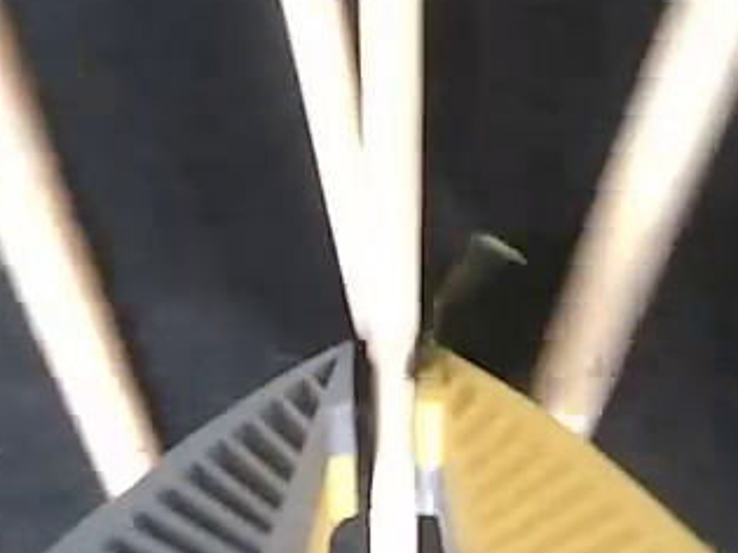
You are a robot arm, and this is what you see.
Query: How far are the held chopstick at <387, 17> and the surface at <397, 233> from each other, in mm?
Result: 23 mm.
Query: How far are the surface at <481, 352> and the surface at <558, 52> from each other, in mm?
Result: 36 mm.
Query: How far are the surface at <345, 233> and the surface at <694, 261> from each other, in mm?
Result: 38 mm.
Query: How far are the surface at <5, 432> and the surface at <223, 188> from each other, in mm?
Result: 43 mm.
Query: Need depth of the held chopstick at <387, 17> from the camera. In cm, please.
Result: 10.1 cm.
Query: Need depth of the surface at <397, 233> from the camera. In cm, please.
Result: 11.3 cm.
